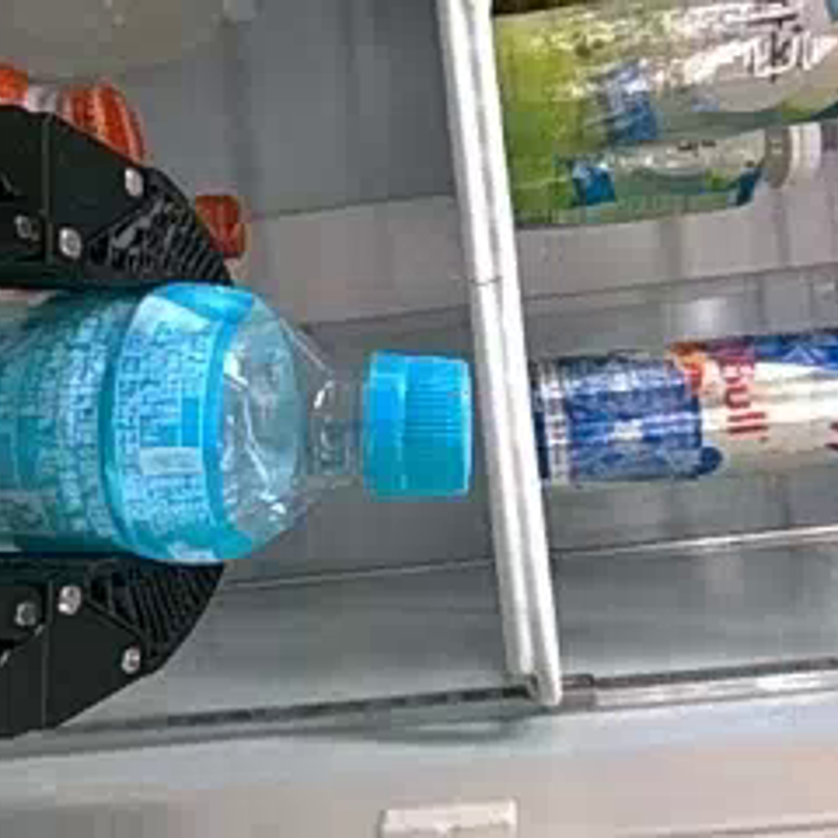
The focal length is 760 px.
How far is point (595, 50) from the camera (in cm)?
28.1
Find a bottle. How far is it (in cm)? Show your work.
Pixel: (92, 424)
Opposite edges: (155, 291), (155, 556)
Span in pixels = 556 - 291 = 265 px
Real span ~ 5.2 cm
Depth = focal length * real span / span in pixels = 760 * 5.2 / 265 = 14.9 cm
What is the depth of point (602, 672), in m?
0.280
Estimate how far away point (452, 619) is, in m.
0.395
